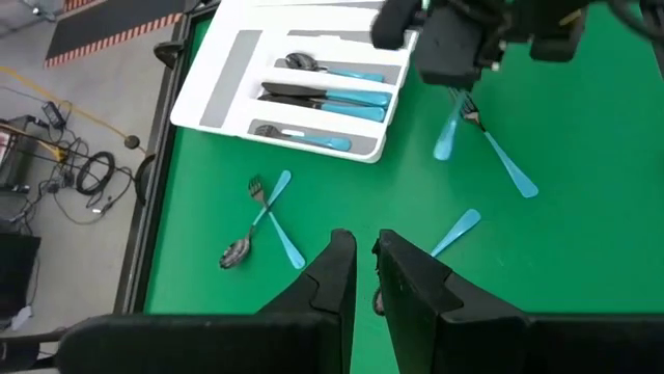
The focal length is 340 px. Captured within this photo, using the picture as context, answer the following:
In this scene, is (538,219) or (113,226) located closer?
(538,219)

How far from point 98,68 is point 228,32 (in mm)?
2459

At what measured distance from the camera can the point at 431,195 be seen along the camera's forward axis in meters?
0.42

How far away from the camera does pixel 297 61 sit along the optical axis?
54.3 centimetres

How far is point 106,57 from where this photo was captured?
8.029 feet

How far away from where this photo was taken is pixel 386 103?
18.43 inches

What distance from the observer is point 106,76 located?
2.37 m

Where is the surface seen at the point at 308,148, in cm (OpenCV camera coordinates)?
(-3.5, -5.7, 45.6)

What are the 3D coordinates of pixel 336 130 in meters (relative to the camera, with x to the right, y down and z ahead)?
(0.003, -0.087, 0.490)

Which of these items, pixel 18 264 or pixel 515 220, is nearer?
pixel 515 220

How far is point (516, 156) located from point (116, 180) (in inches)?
87.66

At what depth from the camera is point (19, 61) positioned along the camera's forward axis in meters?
2.95

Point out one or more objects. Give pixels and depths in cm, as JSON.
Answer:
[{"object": "loose blue handle", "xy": [455, 231], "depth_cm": 39.3}]

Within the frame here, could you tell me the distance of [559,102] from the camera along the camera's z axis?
396 millimetres

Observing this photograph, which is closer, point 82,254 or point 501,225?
point 501,225

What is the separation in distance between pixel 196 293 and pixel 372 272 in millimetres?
278

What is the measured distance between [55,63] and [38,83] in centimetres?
21.1

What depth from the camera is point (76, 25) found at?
2.77m
